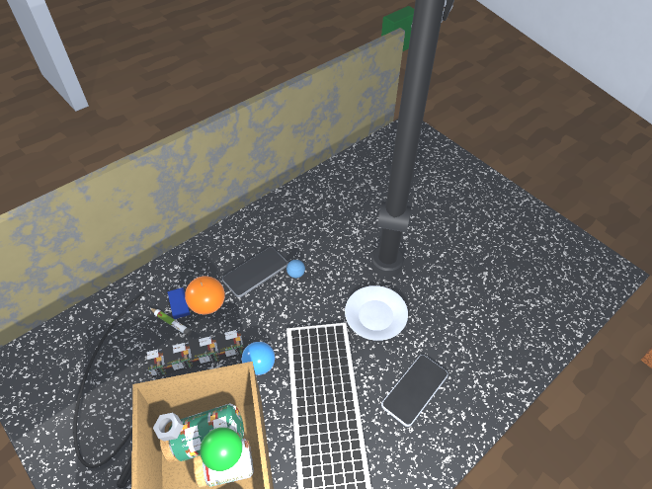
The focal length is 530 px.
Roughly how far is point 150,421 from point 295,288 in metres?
0.422

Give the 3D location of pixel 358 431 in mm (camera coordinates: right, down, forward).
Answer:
(62, 357, 1013)

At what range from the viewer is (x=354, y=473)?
96.5 cm

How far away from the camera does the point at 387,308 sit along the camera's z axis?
3.918ft

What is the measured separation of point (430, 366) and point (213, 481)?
18.66 inches

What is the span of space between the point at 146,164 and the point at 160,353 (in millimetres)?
412

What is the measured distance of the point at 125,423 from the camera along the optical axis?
3.408 feet

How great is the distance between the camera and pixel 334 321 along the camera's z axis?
3.865 ft

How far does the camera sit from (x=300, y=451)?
987mm

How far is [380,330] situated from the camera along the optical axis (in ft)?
3.804

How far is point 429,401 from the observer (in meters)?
1.064

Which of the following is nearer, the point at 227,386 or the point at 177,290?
the point at 227,386

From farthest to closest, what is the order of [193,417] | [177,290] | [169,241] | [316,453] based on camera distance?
1. [169,241]
2. [177,290]
3. [316,453]
4. [193,417]

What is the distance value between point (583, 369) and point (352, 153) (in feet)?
3.635

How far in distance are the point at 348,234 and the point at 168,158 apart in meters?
0.459

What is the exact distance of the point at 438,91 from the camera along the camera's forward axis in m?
2.779

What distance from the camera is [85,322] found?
1.176 m

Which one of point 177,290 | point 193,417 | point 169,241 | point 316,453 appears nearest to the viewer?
point 193,417

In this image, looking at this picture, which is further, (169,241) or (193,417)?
(169,241)

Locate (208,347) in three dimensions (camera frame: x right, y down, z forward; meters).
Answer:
(-0.239, 0.210, 1.100)

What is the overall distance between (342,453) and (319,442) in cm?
4.8

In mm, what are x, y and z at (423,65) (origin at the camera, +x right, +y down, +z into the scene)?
(159, -291, 859)
